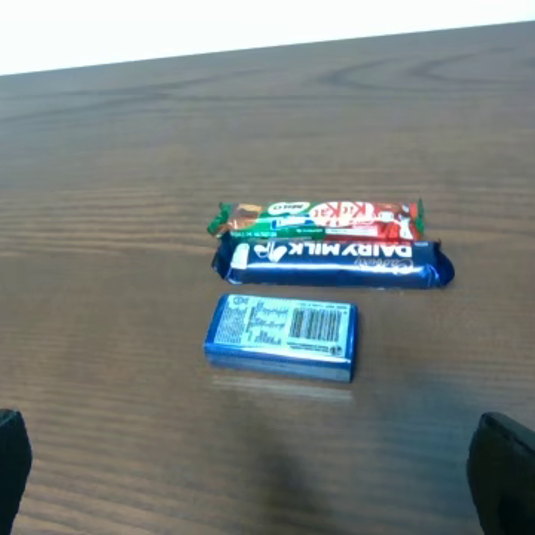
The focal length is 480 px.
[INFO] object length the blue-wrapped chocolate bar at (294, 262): 0.141 m
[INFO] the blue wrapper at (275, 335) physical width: 0.039 m
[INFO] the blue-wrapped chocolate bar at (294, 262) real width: 0.026 m
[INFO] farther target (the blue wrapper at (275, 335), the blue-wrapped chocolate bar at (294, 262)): The blue-wrapped chocolate bar
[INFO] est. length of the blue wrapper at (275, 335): 0.076 m
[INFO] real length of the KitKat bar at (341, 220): 0.137 m
